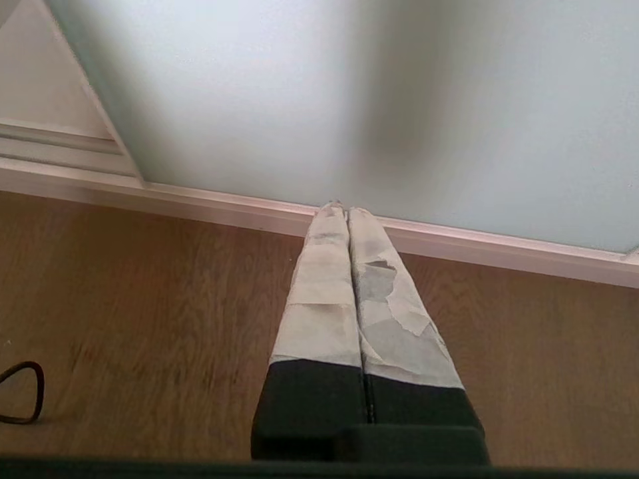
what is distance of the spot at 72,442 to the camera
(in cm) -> 59.4 cm.
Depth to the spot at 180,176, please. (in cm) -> 68.3 cm.
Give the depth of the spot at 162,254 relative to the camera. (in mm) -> 716 mm.
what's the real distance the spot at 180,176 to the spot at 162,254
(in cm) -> 13.8 cm.
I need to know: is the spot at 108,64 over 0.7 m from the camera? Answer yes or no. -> No.
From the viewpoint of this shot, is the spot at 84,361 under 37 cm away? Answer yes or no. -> No.
